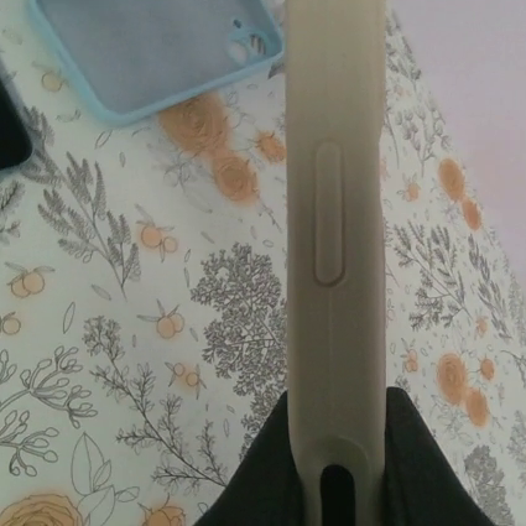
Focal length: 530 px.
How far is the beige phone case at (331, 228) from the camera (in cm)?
6.8
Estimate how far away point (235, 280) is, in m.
0.307
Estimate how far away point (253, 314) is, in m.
0.310
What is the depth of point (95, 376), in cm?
24.3
